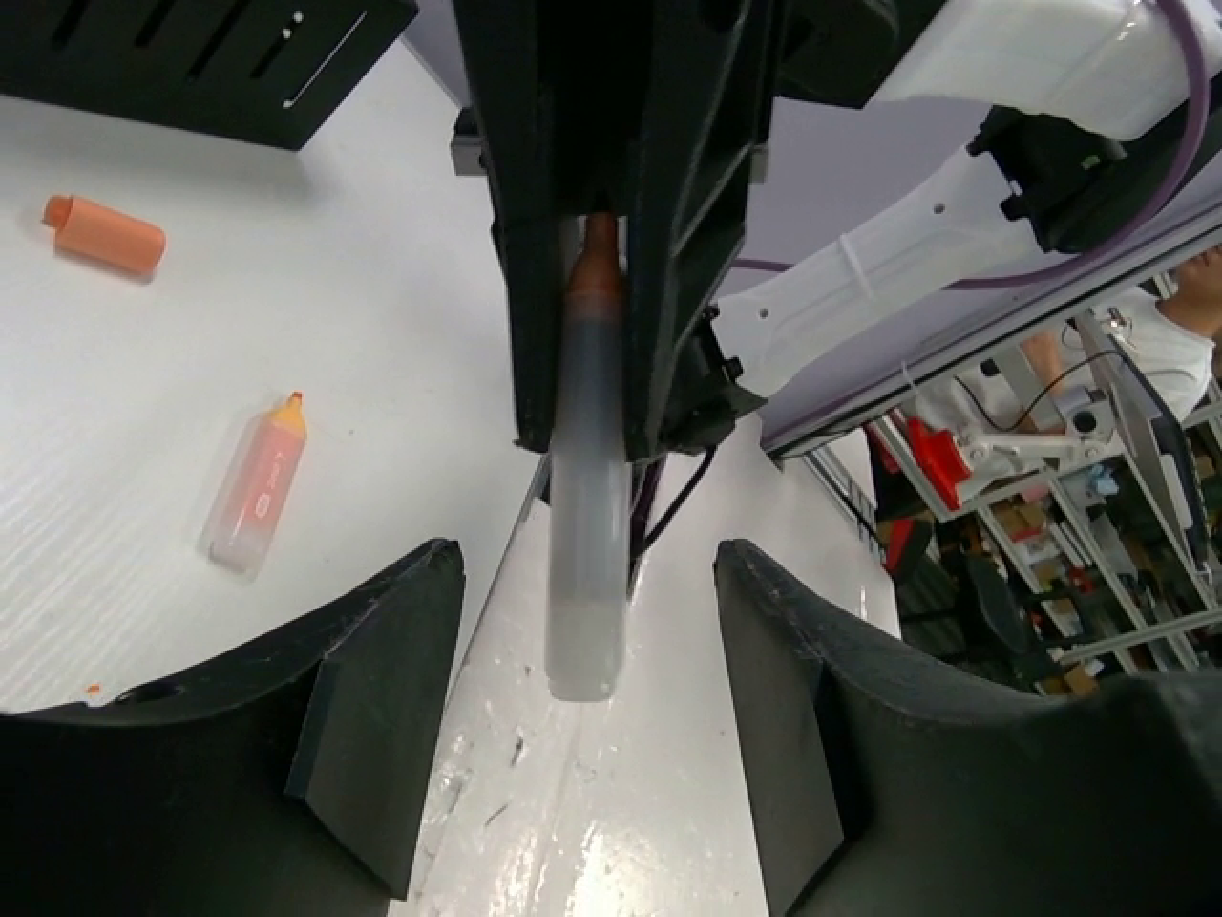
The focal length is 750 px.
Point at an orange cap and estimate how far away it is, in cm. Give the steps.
Position in the image: (90, 230)
Edges: (95, 256), (111, 209)
Apparent size = √((111 - 95)² + (256 - 209)²) = 50 px
Physical size ≈ 2.3 cm
Depth = focal length · physical size / apparent size = 750 · 2.3 / 50 = 34.5 cm
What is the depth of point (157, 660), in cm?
29.1
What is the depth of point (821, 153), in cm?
71.3
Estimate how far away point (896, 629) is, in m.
1.003
